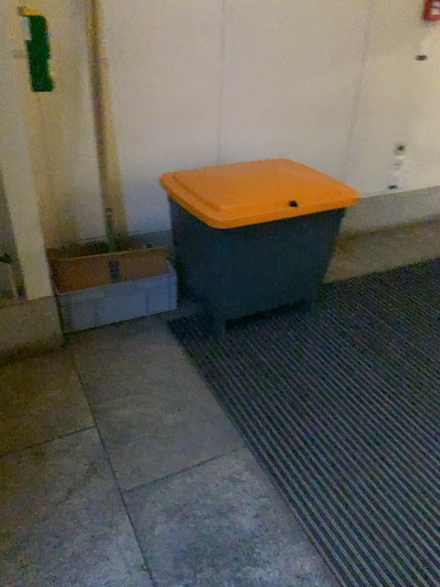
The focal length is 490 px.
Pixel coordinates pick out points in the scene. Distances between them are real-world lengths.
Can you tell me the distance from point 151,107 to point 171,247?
720 mm

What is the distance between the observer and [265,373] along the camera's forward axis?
7.23 ft

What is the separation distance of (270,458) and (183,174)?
4.63 feet

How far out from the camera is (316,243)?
2328mm

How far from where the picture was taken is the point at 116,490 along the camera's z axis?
1.64m

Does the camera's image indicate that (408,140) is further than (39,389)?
Yes

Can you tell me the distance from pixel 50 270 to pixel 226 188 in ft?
2.88

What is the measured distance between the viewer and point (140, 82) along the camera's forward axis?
2338 mm

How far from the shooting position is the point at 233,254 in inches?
83.7

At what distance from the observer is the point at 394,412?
2014 millimetres

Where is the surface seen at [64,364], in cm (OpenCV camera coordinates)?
(-70, 35, 219)

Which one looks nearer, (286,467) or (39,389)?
(286,467)

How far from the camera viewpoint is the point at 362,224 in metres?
3.50

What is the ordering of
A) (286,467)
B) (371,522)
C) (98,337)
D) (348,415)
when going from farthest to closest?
(98,337), (348,415), (286,467), (371,522)

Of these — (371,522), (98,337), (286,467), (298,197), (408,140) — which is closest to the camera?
(371,522)

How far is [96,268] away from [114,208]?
31cm

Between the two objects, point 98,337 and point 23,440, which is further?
point 98,337

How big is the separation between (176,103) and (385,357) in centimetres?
163

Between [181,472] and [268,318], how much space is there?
1.05 m

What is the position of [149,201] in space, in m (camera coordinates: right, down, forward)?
(-0.39, -0.47, 2.68)

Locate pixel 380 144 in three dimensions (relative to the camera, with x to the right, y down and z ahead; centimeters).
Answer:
(105, -93, 317)

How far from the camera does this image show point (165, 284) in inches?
99.3

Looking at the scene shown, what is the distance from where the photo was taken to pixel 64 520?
1543 millimetres
